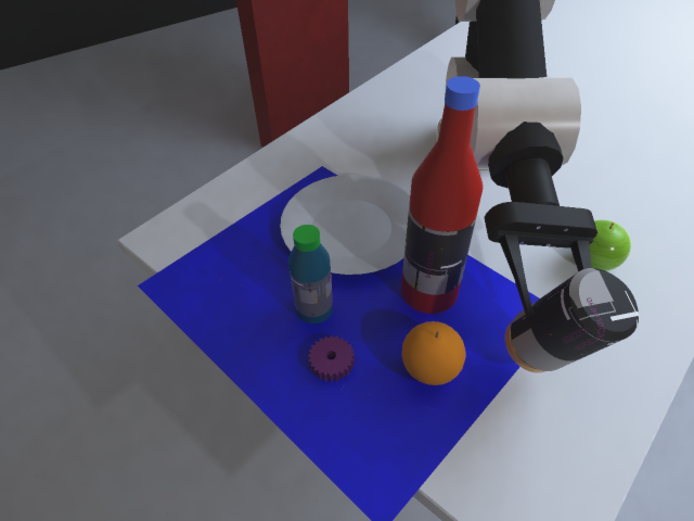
Query: I want to know how far the plate seen at x=352, y=220 is from the camera. In cm, please. No need to be exact.
Result: 78 cm.
Query: camera to the spot at x=211, y=428 distance pls
In cm, please. No need to be exact.
Result: 134 cm.
Query: I need to know if the bottle seen at x=310, y=276 is closer than 40 cm to the camera. Yes or no?
Result: No.
